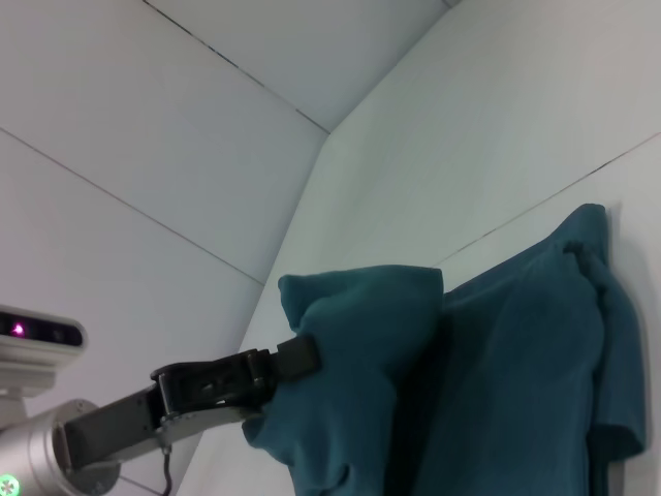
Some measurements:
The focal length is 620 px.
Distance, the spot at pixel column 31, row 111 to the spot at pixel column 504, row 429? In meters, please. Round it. About 0.89 m, straight-line.
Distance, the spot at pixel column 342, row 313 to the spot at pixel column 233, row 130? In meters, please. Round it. About 0.83 m, straight-line.
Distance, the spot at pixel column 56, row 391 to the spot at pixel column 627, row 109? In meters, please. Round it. About 0.80 m, straight-line.
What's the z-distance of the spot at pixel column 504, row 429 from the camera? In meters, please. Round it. Its depth is about 0.38 m.
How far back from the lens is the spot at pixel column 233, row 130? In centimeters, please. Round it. The camera is 116 cm from the spot at pixel column 233, row 130.
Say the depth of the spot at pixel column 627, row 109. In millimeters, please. Close to 451 mm.
